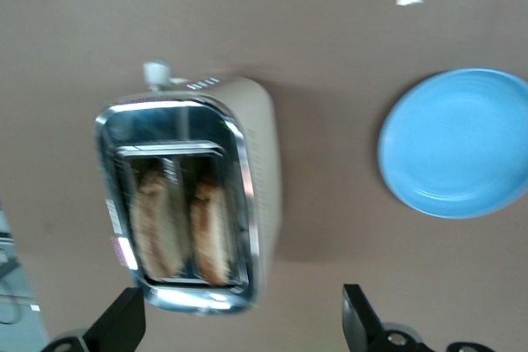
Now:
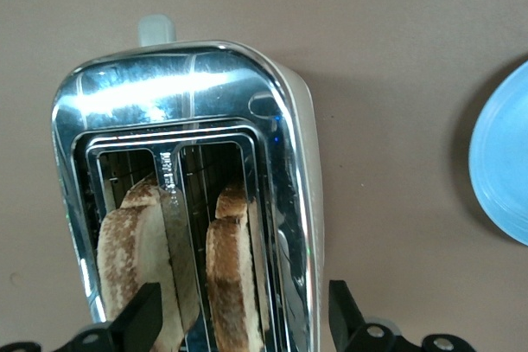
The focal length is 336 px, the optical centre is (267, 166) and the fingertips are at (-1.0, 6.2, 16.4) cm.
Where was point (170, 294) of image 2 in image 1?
[174, 241]
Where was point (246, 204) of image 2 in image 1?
[217, 190]
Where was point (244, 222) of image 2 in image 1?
[216, 201]
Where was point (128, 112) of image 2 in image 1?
[143, 135]
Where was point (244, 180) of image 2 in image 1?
[216, 176]
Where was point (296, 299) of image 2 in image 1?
[249, 245]
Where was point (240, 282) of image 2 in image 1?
[211, 234]
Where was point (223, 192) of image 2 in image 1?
[204, 182]
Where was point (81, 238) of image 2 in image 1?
[118, 207]
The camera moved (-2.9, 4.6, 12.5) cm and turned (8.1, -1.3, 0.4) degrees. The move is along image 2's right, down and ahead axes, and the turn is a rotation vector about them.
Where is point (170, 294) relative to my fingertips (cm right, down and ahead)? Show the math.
In image 1: (174, 241)
Lens distortion: small
With the camera's turn undone = (174, 241) rotated by (-8.1, 1.3, -0.4) degrees = (179, 293)
Disparity in x = 179 - 170 = 9 px, too small to triangulate
Estimated depth ≈ 19.4 cm
Right of the camera = (x - centre x) · depth / focal length = (170 - 267) · 19.4 / 336 = -5.6 cm
Down from the camera = (y - centre y) · depth / focal length = (294 - 166) · 19.4 / 336 = 7.4 cm
Offset = (right, down, depth) - fingertips = (-5.6, 7.4, 19.4) - (-1.0, 6.2, 16.4) = (-4.6, 1.2, 3.0) cm
If I closed now, would that point be between the fingertips? no
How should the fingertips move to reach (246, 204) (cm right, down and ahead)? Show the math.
In image 1: (217, 190)
Lens distortion: small
With the camera's turn undone = (217, 190) rotated by (-8.1, 1.3, -0.4) degrees = (224, 239)
Disparity in y = 239 - 204 = 35 px
Pixels from centre = 239 - 166 = 73 px
Depth = (focal length · move down - pixels from centre · move ahead) / disparity = (336 · 4.6 - 73 · 12.5) / 35 = (1545.6 - 912.5) / 35 = 633.1 / 35 = 18.1 cm
Right of the camera = (x - centre x) · depth / focal length = (246 - 267) · 18.1 / 336 = -1.1 cm
Down from the camera = (y - centre y) · depth / focal length = (204 - 166) · 18.1 / 336 = 2.0 cm
Offset = (right, down, depth) - fingertips = (-1.1, 2.0, 18.1) - (-1.0, 6.2, 16.4) = (-0.1, -4.2, 1.7) cm
If I closed now, would that point be between the fingertips? no
